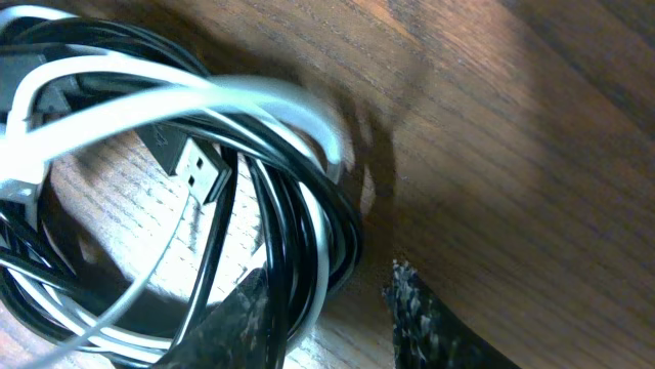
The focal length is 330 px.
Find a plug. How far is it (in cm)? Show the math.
Pixel: (203, 170)
Opposite edges: (184, 147), (219, 192)
Span in pixels = √((219 - 184)² + (192 - 147)²) = 57 px
Physical span ≈ 1.6 cm
Distance from the camera = focal length × physical span / span in pixels = 330 × 1.6 / 57 = 9.3 cm
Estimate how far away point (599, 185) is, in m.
0.087
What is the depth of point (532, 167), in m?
0.089
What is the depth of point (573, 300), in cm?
9.1
